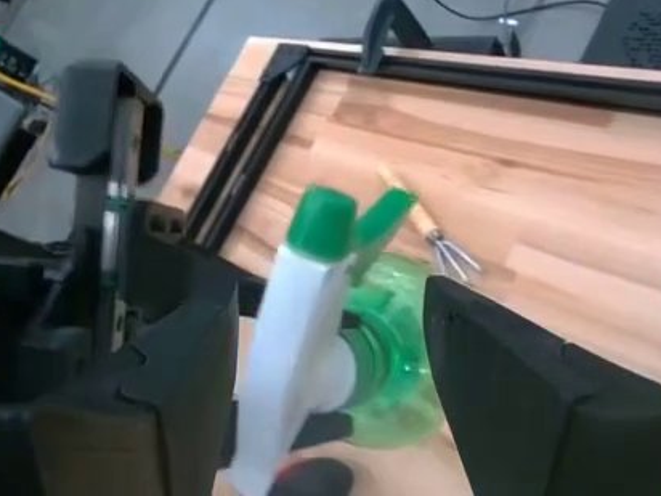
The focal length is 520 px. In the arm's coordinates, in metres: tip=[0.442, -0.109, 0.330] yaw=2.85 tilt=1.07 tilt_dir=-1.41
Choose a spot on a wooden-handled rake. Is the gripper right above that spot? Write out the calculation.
Wooden-handled rake: pixel (429, 231)
Going straight down, the gripper lands at: (624, 453)
Error right in the picture ≈ -0.099 m
Error up in the picture ≈ 0.187 m
Picture right, in the arm's axes = (cos(yaw), sin(yaw)) = (cos(2.85), sin(2.85)) = (-0.958, 0.287)
Picture up, in the arm's axes = (-sin(yaw), cos(yaw)) = (-0.287, -0.958)
Move = error right × picture right + error up × picture up = -0.099 × (-0.958, 0.287) + 0.187 × (-0.287, -0.958) = (0.041, -0.208) m
Goal = tip + move = (0.442, -0.109) + (0.041, -0.208) = (0.483, -0.317) m
Distance to move = √(0.041² + (-0.208)²) = 0.212 m
Lined up (within 0.02 m)? 0.212 ≥ 0.02, so no
